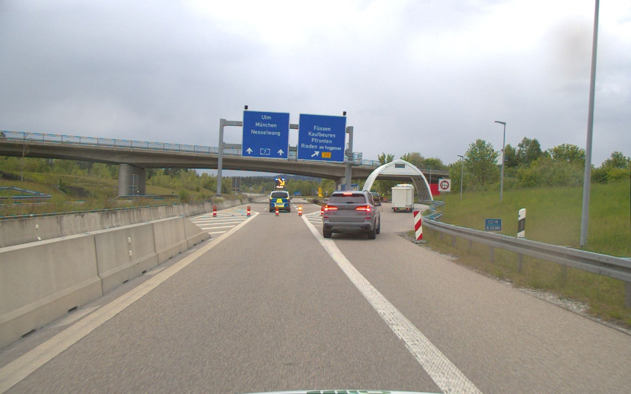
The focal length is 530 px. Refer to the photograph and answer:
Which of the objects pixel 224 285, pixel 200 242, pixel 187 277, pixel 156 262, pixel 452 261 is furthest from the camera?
pixel 200 242

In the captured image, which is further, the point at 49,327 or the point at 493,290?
the point at 493,290

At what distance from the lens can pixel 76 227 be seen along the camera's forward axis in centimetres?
1683

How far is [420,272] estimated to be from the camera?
11.0 metres

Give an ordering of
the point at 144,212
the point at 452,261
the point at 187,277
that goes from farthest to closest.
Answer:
the point at 144,212 > the point at 452,261 > the point at 187,277

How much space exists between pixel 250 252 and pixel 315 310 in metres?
7.54

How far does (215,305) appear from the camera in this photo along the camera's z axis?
736 centimetres

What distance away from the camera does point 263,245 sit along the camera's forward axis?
1682cm

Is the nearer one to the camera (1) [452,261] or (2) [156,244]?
(2) [156,244]

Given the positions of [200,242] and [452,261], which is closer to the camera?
[452,261]

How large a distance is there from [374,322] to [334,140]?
5423cm

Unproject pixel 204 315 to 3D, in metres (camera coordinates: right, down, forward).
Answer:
(-1.49, 1.48, 6.80)

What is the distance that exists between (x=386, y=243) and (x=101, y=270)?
11474 millimetres

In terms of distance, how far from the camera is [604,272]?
25.8ft

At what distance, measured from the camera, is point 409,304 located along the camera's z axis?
25.0 ft

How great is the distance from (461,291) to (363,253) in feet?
19.9

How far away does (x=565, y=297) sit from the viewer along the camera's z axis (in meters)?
8.44

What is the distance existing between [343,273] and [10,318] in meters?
6.41

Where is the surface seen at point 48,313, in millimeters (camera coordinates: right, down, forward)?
(-3112, 1303, 6073)

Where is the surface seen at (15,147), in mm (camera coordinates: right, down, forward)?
(-45863, -6591, 79732)

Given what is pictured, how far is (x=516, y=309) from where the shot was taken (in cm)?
735

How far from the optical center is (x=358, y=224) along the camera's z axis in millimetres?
18671

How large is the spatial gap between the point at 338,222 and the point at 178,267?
8492 mm
